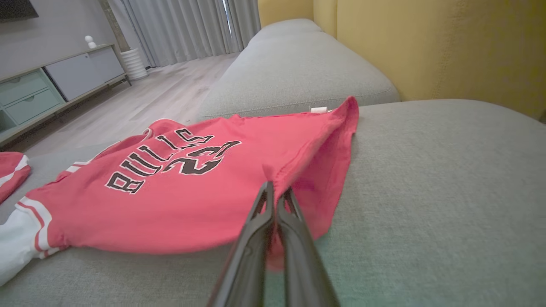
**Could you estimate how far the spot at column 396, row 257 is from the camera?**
~153 mm.

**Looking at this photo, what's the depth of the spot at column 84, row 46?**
~2336 mm.

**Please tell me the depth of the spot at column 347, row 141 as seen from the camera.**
~250 mm.

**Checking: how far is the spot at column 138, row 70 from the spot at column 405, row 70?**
~3296 mm.

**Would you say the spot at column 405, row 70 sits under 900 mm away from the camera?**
Yes.

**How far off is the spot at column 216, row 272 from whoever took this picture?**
~163 mm.

